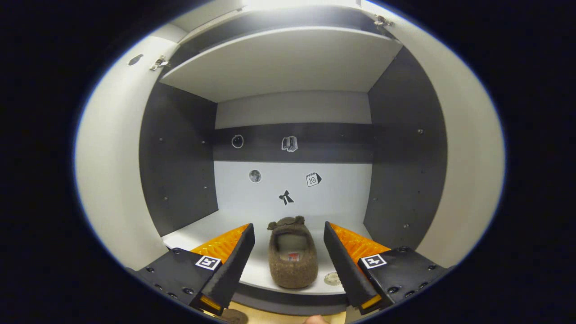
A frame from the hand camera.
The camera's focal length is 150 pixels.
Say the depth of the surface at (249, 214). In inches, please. The camera is 17.3 inches from the surface at (249, 214).
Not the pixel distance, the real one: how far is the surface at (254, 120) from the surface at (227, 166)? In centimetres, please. 18.7 centimetres
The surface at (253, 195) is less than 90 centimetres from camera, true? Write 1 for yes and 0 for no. 1
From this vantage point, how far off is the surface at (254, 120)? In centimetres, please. The depth is 40.8 centimetres.
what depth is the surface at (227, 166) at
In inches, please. Close to 17.1 inches.
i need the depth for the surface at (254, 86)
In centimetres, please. Roughly 33.6 centimetres from the viewpoint.
